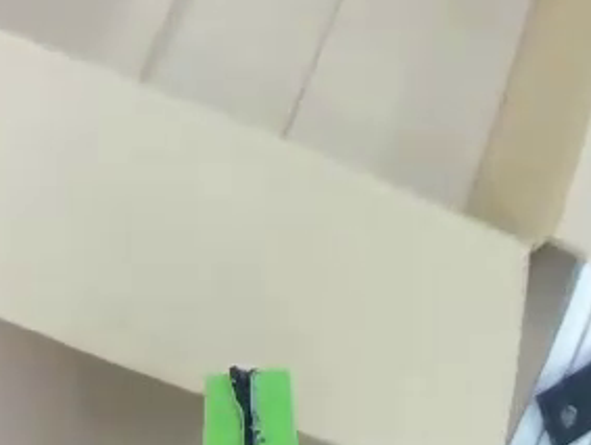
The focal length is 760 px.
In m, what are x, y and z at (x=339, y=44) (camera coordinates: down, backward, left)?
(-0.110, -0.461, -0.029)

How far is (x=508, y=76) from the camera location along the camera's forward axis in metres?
0.485

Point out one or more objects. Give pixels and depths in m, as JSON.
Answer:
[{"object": "box", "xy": [243, 11], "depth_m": 0.450}]

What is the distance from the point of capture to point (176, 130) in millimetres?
337

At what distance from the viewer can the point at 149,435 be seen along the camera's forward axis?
438 mm

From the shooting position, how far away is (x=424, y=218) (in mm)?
364

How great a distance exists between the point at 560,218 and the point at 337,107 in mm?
156

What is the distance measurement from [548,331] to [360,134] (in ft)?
0.604

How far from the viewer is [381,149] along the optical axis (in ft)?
1.523

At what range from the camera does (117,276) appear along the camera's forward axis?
296 millimetres

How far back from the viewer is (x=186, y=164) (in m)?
0.332

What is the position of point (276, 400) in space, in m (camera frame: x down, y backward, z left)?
(0.033, -0.139, 0.003)

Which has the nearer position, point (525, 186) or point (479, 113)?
point (525, 186)

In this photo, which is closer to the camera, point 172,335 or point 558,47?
point 172,335

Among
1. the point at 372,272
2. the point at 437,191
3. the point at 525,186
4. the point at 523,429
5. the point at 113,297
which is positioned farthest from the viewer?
the point at 523,429

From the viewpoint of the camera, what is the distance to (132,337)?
0.288m

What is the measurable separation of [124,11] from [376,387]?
0.878 feet

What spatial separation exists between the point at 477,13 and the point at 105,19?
0.242m
